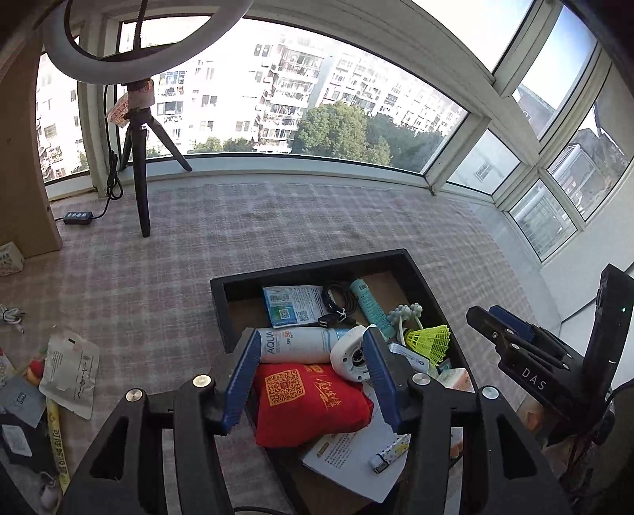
dist the black tray at (x=234, y=285) to the red pouch at (x=305, y=400): 150 millimeters
lens-to-red pouch at (x=305, y=400) distance: 197 millimeters
viewer distance to the tripod at (x=139, y=170): 244 millimeters
depth reading for the black tray at (x=234, y=285): 271 millimeters
